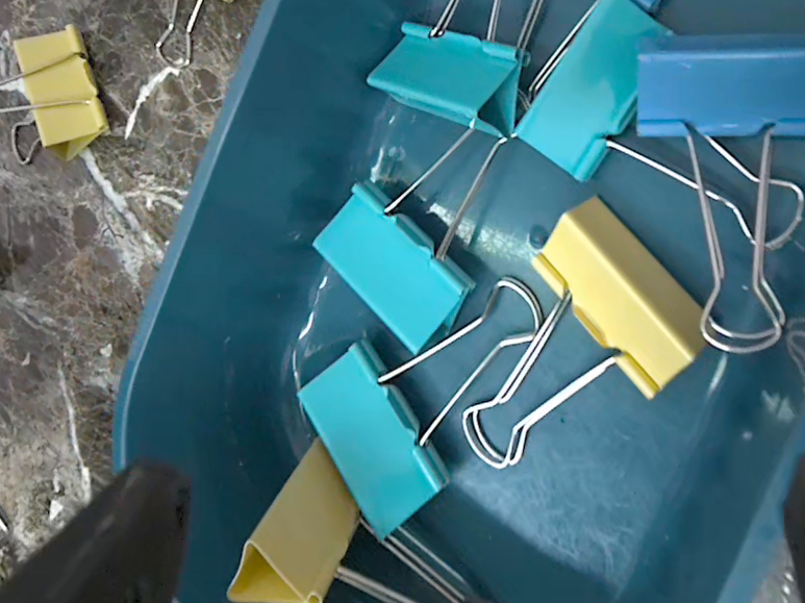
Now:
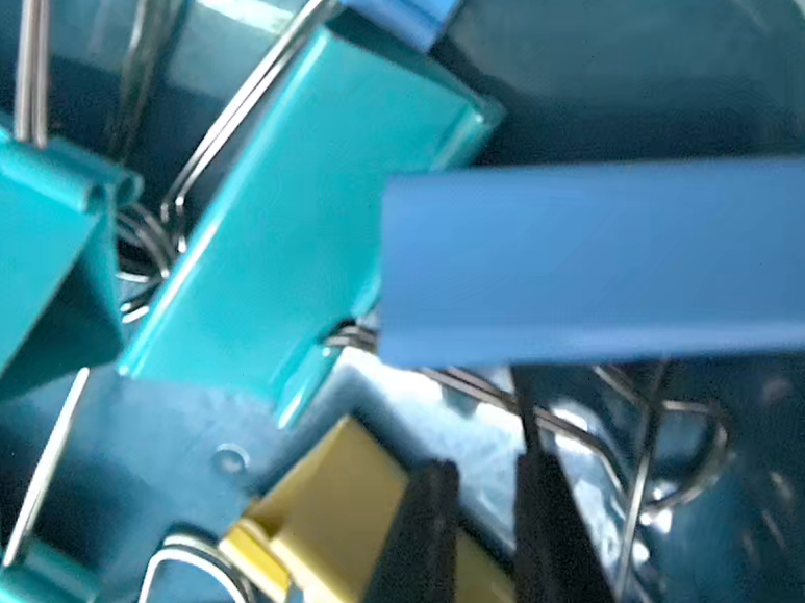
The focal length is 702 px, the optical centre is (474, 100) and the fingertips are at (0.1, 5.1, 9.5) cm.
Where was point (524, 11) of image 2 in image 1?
[704, 2]
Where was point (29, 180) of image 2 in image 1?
[490, 51]
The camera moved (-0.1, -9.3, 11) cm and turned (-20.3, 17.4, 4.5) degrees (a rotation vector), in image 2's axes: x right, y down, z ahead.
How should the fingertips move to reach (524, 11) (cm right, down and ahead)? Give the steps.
Match in image 1: (704, 2)
Lens distortion: small
Without the rotation = (704, 2) rotated by (20.3, -17.4, -4.5) degrees = (476, -277)
Disparity in y = -277 - 11 = -288 px
Pixels from centre = -277 - 100 = -377 px
Depth = (focal length · move down - pixels from centre · move ahead) / disparity = (702 · (-9.3) - (-377) · 11) / (-288) = (-6528.6 - (-4147)) / (-288) = -2381.6 / (-288) = 8.3 cm
Right of the camera = (x - centre x) · depth / focal length = (524 - 474) · 8.3 / 702 = 0.6 cm
Down from the camera = (y - centre y) · depth / focal length = (11 - 100) · 8.3 / 702 = -1.1 cm
Offset = (right, down, depth) - fingertips = (0.6, -1.1, 8.3) - (0.1, 5.1, 9.5) = (0.5, -6.2, -1.2) cm
Would the fingertips close on that exact spot? no
